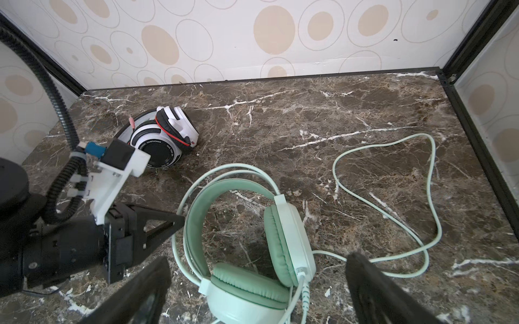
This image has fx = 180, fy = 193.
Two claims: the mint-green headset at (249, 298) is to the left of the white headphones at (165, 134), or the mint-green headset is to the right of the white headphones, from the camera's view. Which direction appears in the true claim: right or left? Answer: right
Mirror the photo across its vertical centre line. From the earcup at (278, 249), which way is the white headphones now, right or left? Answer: right
